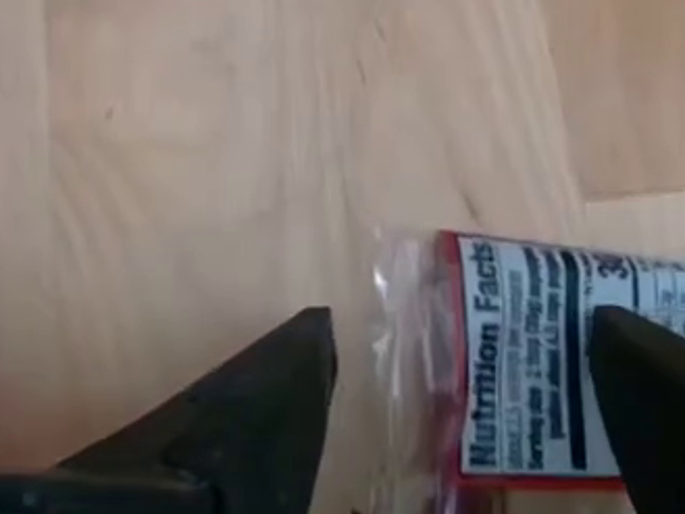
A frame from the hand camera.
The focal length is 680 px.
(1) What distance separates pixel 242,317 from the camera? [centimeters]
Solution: 10 centimeters
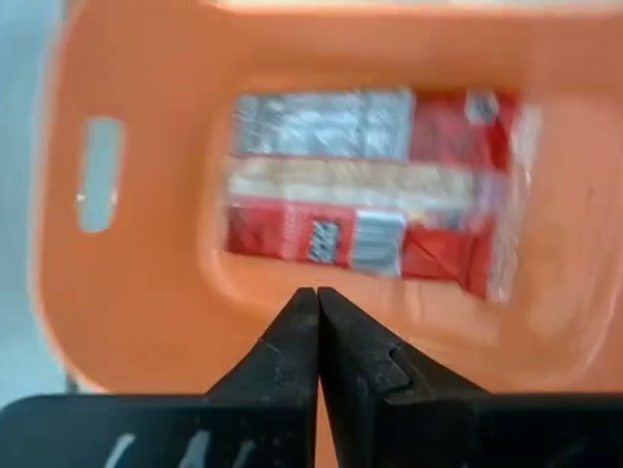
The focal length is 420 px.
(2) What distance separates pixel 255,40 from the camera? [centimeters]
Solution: 22 centimeters
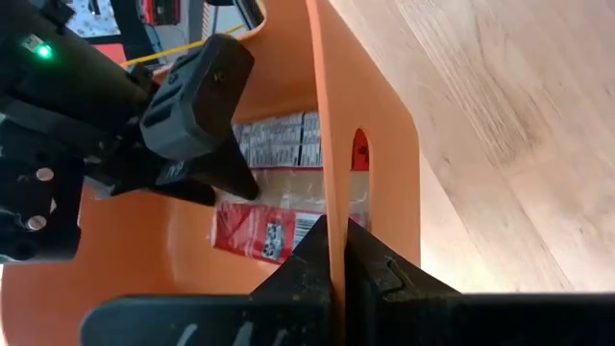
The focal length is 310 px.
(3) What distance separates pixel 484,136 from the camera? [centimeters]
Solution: 19 centimeters
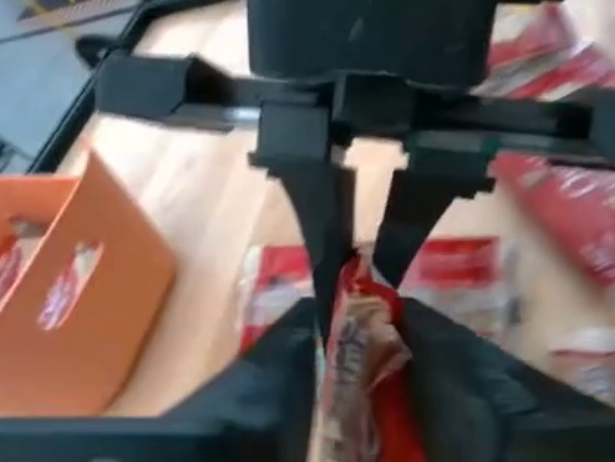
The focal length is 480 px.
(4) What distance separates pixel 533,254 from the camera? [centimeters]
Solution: 27 centimeters
